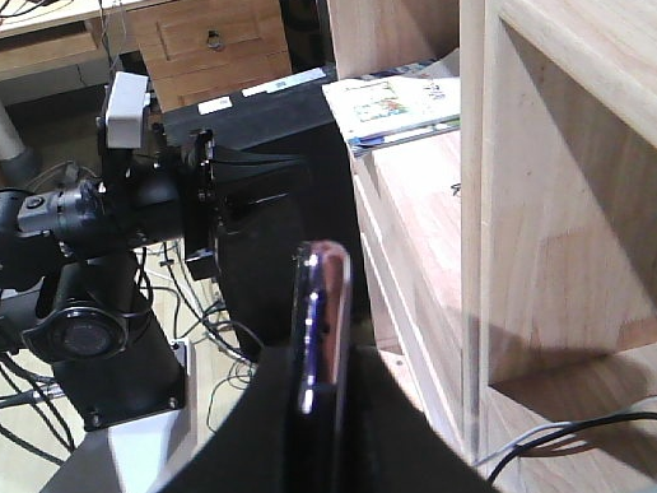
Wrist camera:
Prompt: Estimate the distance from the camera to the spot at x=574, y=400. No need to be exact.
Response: Approx. 51 cm

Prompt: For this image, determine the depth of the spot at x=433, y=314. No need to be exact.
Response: Approx. 67 cm

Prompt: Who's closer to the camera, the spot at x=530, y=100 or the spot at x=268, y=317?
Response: The spot at x=530, y=100

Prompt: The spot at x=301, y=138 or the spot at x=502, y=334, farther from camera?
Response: The spot at x=301, y=138

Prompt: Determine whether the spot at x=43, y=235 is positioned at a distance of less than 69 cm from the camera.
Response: Yes

